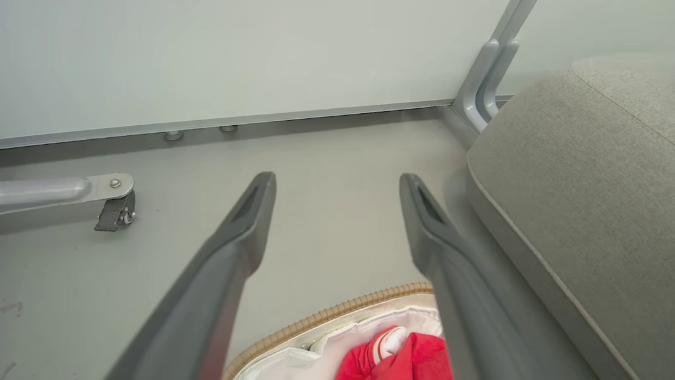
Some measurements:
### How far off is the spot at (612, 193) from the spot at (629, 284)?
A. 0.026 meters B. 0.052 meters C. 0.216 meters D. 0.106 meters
D

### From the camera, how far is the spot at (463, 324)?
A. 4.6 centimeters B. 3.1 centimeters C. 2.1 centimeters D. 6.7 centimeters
D

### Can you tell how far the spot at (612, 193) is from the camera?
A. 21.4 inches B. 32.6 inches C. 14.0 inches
C

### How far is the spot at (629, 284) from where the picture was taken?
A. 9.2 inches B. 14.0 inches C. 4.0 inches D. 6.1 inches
B

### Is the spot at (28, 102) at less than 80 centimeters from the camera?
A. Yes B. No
A

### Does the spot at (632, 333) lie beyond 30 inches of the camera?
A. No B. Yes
A

